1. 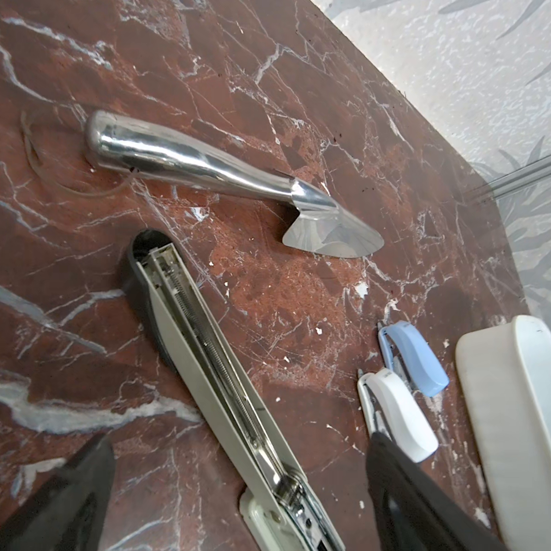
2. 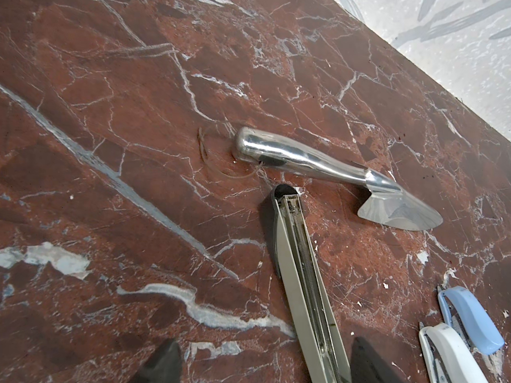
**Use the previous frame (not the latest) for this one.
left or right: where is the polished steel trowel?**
left

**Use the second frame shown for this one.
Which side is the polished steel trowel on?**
right

